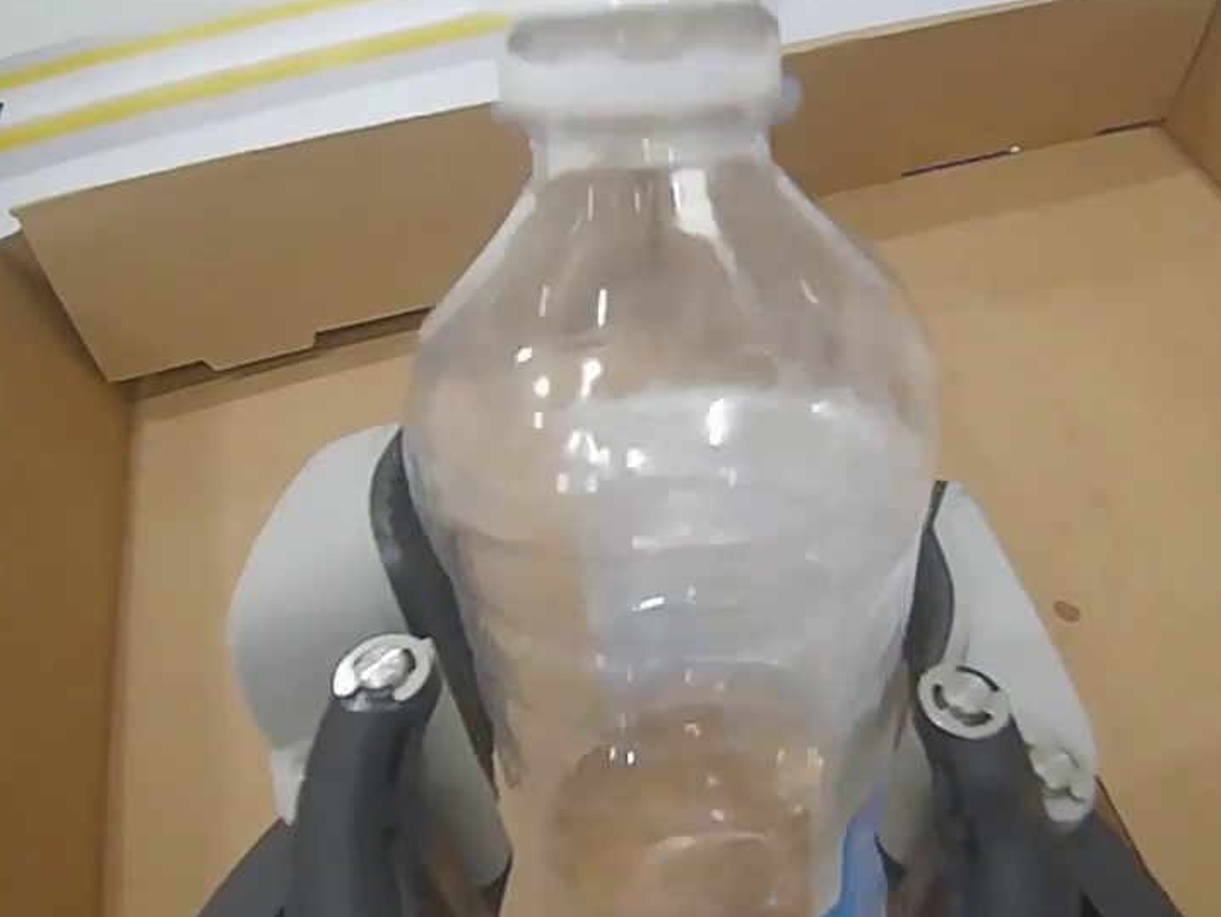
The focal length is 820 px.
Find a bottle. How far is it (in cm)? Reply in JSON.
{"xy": [676, 399], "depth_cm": 9.0}
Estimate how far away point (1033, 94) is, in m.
0.330
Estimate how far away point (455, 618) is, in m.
0.106
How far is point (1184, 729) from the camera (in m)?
0.221
